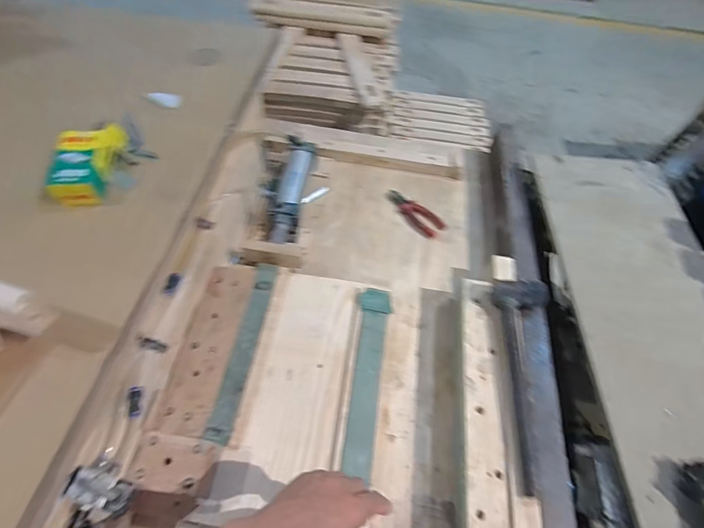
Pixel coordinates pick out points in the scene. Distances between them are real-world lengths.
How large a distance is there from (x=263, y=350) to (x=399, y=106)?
1566 mm

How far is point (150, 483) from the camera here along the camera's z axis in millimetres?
503

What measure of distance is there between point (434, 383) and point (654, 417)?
1.038 feet

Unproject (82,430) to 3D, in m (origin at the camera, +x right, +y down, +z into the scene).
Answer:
(-0.329, 0.204, 0.467)

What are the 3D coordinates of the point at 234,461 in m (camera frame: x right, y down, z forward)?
(-0.178, 0.299, 0.578)

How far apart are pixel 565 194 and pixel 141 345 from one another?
806 mm

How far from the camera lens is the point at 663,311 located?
0.620 metres

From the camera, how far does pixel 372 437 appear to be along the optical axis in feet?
1.978

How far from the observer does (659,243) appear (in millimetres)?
720

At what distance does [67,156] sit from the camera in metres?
0.618

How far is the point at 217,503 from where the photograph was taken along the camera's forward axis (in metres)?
0.552

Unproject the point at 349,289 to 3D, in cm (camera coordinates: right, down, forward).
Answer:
(-0.5, 5.0, 75.1)

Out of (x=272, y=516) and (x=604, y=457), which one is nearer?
(x=272, y=516)

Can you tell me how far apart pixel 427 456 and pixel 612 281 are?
0.431m

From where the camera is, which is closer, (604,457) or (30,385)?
(30,385)

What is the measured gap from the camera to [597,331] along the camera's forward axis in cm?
60.2

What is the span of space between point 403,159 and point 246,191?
0.386 meters

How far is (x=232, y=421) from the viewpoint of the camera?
606 millimetres

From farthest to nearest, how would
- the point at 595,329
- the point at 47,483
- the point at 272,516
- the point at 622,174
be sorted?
the point at 622,174, the point at 595,329, the point at 47,483, the point at 272,516

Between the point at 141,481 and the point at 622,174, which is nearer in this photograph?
the point at 141,481

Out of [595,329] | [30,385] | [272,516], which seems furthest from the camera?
[595,329]

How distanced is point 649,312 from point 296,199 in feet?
2.196

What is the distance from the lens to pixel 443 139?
1847mm
